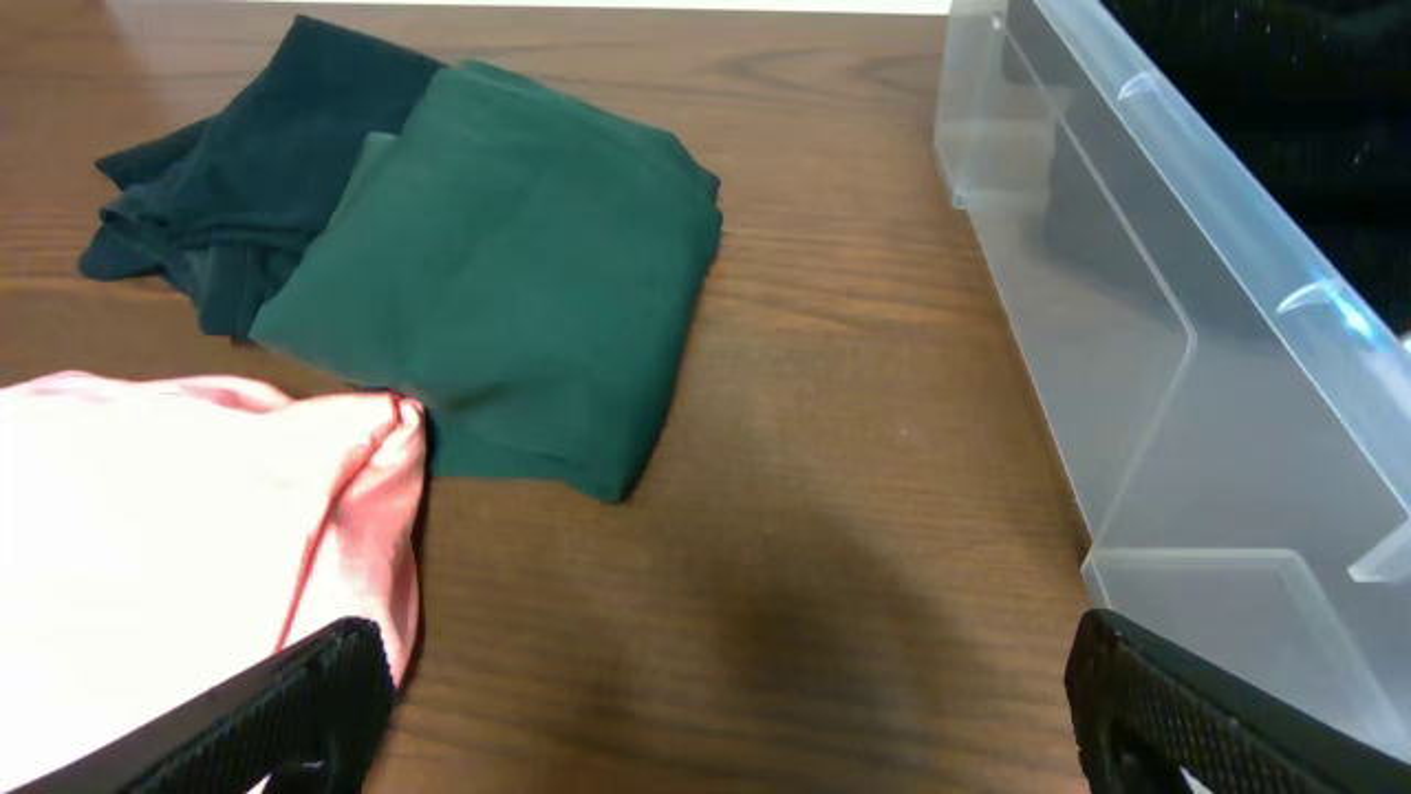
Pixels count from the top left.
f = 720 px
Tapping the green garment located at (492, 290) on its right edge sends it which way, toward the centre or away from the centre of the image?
away from the centre
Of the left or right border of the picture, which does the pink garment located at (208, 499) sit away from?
right
